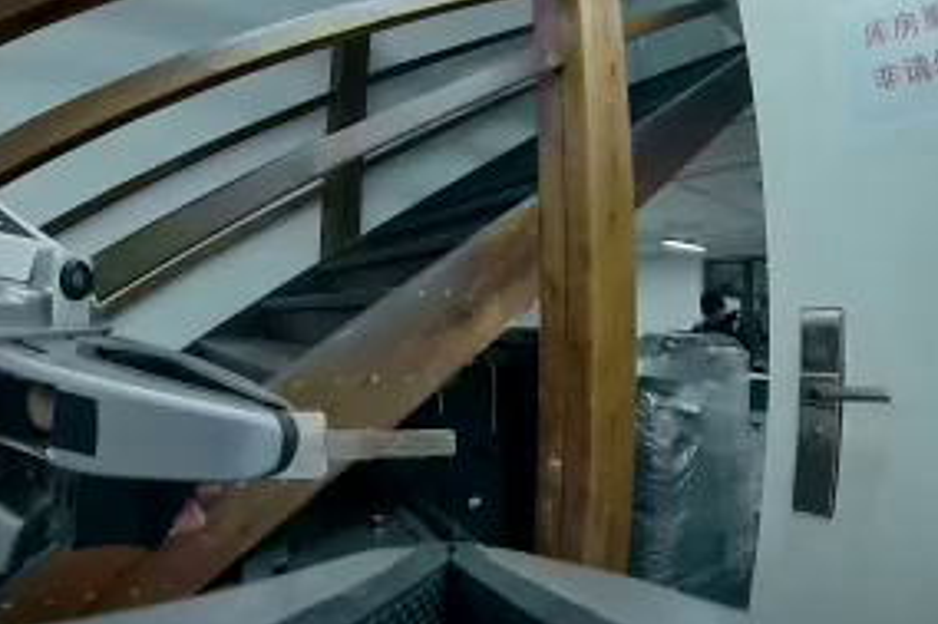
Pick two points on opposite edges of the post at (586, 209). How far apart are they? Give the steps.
Actual span ≈ 20.5 cm
Edges: (539, 210), (632, 209)
Span in the image = √((632 - 539)² + (210 - 209)²) = 93 px
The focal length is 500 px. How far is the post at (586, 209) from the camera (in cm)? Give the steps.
Depth = focal length × actual span / span in the image = 500 × 20.5 / 93 = 110.2 cm
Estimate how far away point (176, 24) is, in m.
1.82
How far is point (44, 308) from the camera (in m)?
0.16
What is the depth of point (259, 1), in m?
2.02
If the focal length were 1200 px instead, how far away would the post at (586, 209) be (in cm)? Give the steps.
Depth = focal length × actual span / span in the image = 1200 × 20.5 / 93 = 264.5 cm
